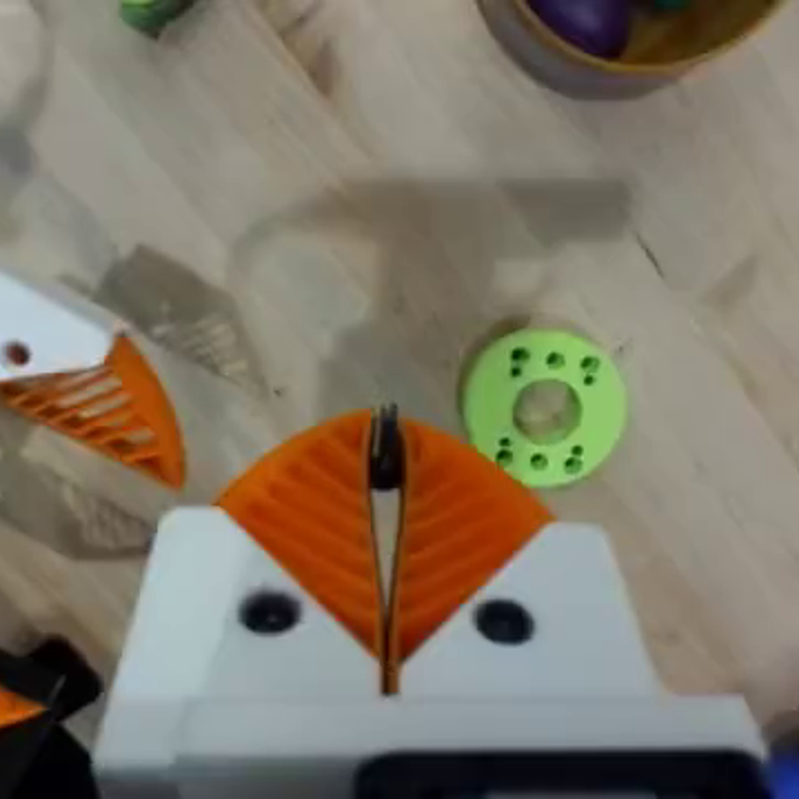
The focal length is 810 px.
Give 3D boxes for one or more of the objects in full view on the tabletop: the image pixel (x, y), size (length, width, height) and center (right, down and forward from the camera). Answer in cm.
1. green object: [562, 449]; [9.1, 8.3, 2.2]; [7.9, 0.2, 45.7] cm

